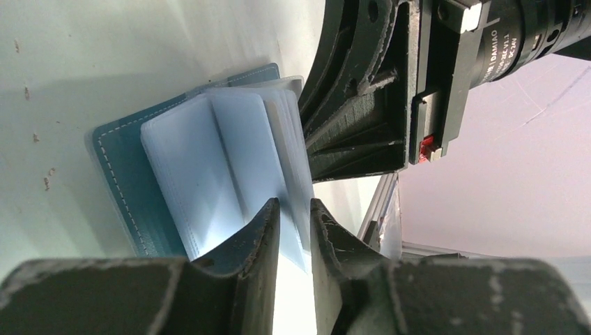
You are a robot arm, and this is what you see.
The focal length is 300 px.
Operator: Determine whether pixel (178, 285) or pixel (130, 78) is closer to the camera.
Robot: pixel (178, 285)
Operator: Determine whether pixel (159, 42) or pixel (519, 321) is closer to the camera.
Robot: pixel (519, 321)
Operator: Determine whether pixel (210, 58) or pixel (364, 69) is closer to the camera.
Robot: pixel (364, 69)
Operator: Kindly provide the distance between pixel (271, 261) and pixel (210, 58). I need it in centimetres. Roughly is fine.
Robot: 13 centimeters
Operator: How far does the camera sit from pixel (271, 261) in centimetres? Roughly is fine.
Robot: 10 centimeters
